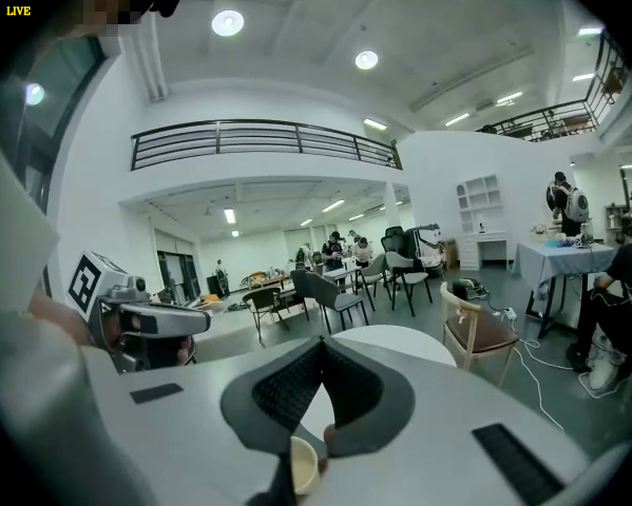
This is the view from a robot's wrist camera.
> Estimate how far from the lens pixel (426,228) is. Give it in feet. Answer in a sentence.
From the viewpoint of this photo, pixel (426,228) is 9.7 ft away.
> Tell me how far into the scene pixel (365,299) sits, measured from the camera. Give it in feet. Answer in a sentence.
The distance from the camera to pixel (365,299) is 9.0 ft.
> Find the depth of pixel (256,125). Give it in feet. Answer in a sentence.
From the lens, pixel (256,125) is about 8.9 ft away.
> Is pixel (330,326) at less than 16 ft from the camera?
yes
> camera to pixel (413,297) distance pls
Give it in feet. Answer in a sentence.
The photo places pixel (413,297) at a depth of 7.6 ft.
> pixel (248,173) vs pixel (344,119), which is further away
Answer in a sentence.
Comparing pixel (344,119) and pixel (248,173), the more distant object is pixel (344,119).
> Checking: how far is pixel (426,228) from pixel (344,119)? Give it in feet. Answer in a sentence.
From pixel (426,228) to pixel (344,119) it is 12.8 ft.
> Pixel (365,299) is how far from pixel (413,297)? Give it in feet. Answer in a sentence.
The direct distance between pixel (413,297) and pixel (365,299) works out to 2.7 ft.
